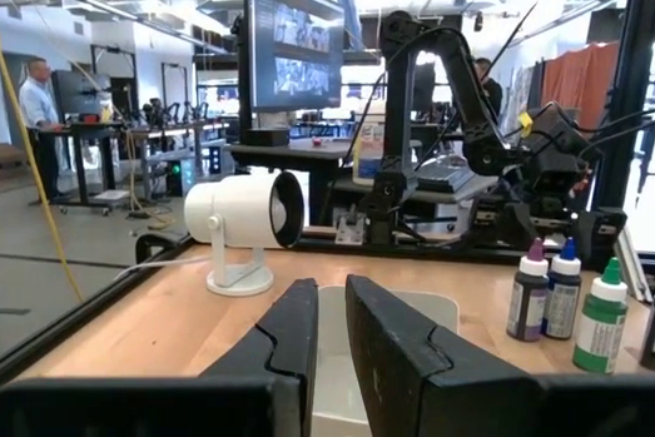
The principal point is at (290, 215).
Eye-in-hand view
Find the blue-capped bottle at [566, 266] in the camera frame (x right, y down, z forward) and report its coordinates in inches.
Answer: (12.5, 2.3, 18.2)
